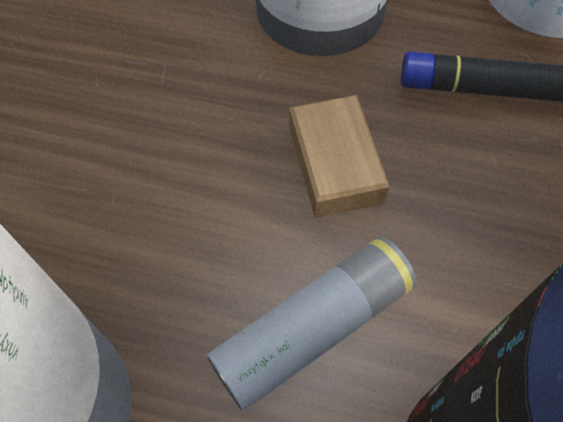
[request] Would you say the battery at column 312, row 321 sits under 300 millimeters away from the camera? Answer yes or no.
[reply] yes
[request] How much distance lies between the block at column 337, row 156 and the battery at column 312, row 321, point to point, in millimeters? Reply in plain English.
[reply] About 64 millimeters apart.
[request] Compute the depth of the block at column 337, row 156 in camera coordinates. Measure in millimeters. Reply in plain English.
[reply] The camera is 225 millimeters from the block at column 337, row 156.
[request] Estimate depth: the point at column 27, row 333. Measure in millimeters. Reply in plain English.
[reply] About 118 millimeters from the camera.
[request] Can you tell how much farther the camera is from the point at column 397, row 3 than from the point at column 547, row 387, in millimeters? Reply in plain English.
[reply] Just about 196 millimeters.
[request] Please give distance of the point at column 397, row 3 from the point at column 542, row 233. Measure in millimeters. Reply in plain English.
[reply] My estimate is 123 millimeters.
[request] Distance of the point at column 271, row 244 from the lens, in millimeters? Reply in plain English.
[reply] Somewhere near 226 millimeters.
